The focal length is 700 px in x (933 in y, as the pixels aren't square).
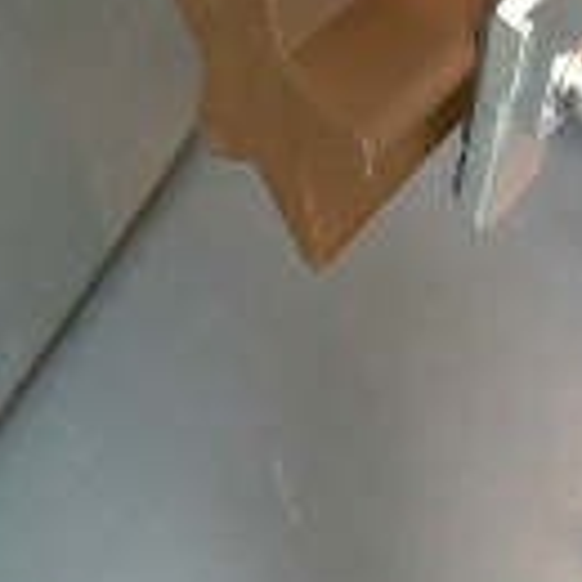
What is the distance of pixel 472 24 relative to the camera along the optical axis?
4.37 inches

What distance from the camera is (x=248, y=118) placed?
12.9 cm

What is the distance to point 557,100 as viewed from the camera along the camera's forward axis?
108mm

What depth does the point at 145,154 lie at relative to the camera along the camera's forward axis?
0.280 m

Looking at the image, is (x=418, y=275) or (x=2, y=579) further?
(x=418, y=275)

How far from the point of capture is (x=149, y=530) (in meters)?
0.238

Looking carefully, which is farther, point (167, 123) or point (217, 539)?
point (167, 123)

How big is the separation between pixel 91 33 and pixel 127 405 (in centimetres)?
10.4

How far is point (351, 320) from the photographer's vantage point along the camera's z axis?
26.9 cm

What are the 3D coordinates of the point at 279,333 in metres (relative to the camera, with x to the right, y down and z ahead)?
(-0.004, 0.012, 0.267)

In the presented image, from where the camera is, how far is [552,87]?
0.107m

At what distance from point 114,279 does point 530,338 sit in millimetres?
161

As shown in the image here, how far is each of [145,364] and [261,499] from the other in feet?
0.187

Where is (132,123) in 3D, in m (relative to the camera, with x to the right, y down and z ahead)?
(-0.062, -0.050, 0.276)

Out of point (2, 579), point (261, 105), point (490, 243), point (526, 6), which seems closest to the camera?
point (526, 6)

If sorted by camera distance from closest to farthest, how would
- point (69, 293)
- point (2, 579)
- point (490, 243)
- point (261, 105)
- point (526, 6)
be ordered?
point (526, 6)
point (261, 105)
point (2, 579)
point (69, 293)
point (490, 243)

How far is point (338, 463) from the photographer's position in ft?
0.810

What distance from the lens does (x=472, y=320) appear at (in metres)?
0.269

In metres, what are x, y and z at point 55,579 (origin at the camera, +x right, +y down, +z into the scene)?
(-0.074, 0.068, 0.232)

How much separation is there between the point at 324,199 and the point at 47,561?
15.7 centimetres

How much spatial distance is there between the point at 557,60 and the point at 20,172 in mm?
197

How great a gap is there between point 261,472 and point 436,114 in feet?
0.501

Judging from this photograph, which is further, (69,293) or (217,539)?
(69,293)
